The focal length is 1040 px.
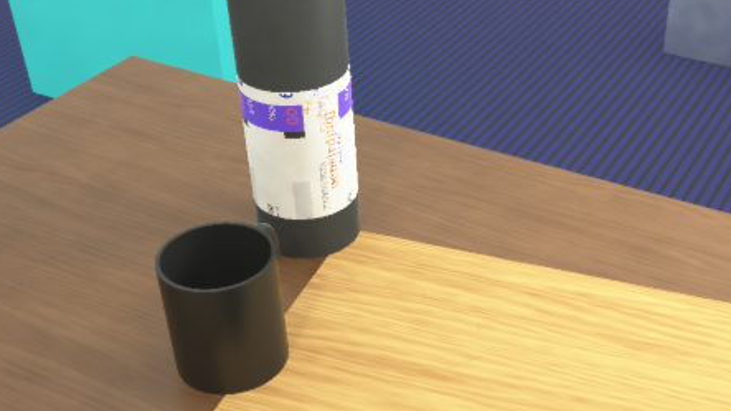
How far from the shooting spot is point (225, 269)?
0.79 m

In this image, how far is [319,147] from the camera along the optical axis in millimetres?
825

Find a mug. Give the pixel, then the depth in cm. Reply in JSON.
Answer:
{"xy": [225, 321], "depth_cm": 71.1}

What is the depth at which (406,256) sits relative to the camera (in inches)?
34.43

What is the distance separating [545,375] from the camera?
2.440 ft

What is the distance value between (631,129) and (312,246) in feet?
6.57

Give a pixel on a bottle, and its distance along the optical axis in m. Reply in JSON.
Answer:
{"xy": [292, 70], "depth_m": 0.784}

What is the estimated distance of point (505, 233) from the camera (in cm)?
89.7

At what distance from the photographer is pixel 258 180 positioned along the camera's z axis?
858 mm

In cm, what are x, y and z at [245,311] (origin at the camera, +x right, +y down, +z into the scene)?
(-8.1, 7.2, 71.3)

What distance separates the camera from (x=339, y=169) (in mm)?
847

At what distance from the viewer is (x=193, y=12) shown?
2.54 meters

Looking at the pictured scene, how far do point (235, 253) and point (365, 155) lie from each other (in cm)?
27.2

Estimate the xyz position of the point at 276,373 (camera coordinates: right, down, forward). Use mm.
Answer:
(-64, 122, 760)
